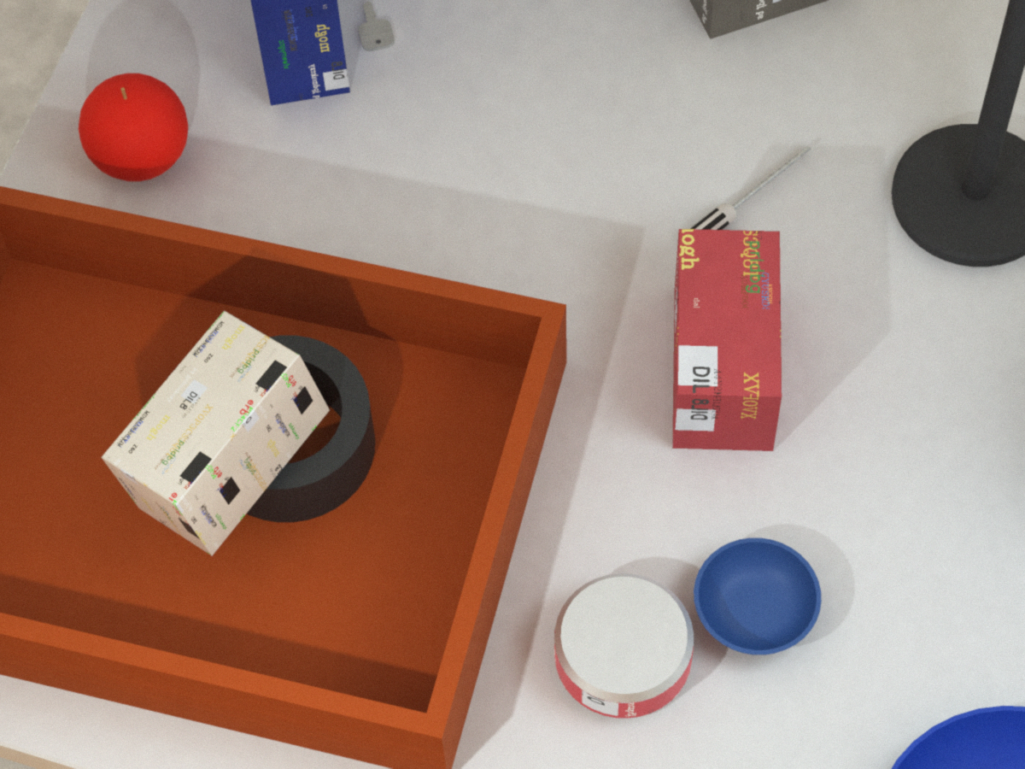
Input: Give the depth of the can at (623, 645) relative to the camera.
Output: 1.44 m
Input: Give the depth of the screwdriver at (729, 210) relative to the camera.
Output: 1.62 m
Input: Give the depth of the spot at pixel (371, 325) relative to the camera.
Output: 1.57 m
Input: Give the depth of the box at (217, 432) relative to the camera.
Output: 1.41 m
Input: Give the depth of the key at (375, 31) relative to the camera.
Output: 1.71 m
